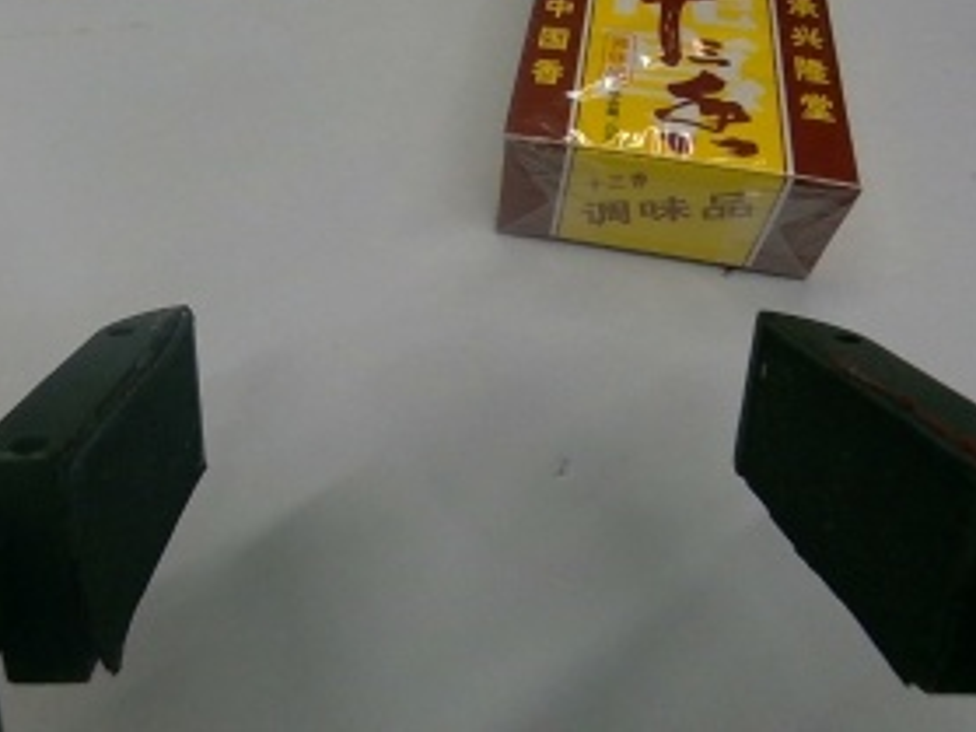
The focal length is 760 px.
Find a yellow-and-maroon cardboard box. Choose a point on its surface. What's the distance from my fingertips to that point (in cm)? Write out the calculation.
Where the fingertips would meet: pixel (460, 362), depth: about 11.4 cm
Yellow-and-maroon cardboard box: pixel (676, 141), depth: about 12.8 cm
Ahead = object depth - fingertip depth = 12.8 - 11.4 = 1.4 cm
Right of the fingertips: about 3.8 cm
Down from the fingertips: about -3.6 cm
Total distance = sqrt(ahead^2 + right^2 + down^2) = sqrt(1.4^2 + 3.8^2 + (-3.6)^2) = 5.4 cm
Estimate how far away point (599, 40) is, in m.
0.145
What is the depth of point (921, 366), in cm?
12.9
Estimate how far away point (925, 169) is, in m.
0.157
